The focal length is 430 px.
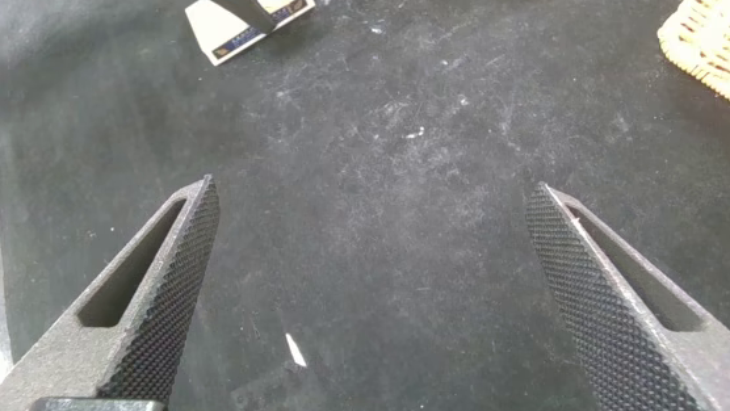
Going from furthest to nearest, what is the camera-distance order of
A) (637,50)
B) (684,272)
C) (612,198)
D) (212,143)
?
(212,143), (637,50), (612,198), (684,272)

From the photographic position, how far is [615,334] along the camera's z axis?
0.283 feet

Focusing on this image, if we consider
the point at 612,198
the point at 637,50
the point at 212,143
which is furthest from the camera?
the point at 212,143

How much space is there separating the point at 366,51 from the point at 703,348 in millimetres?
283

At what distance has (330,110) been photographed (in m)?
0.30

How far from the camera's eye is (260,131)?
306mm

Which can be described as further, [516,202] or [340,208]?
[340,208]

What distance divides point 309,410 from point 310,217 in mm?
111

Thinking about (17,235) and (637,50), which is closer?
(637,50)

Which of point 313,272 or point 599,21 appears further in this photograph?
point 599,21

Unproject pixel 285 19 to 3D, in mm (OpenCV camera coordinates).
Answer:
(-65, -151, 346)

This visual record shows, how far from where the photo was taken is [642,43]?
0.874 ft

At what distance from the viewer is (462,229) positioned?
0.797 feet

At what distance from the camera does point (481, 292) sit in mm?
226

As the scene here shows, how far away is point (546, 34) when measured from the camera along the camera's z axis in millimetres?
285

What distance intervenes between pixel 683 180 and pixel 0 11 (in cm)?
67.9

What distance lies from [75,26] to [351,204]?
0.38 meters

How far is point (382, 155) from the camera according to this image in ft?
0.90

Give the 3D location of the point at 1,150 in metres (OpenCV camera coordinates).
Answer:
(-0.335, -0.051, 0.373)

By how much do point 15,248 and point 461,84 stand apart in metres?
0.36

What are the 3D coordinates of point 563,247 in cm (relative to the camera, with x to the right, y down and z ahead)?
(5.0, 1.1, 10.9)

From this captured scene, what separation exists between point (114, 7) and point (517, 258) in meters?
0.45

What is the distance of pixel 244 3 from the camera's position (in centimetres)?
30.3
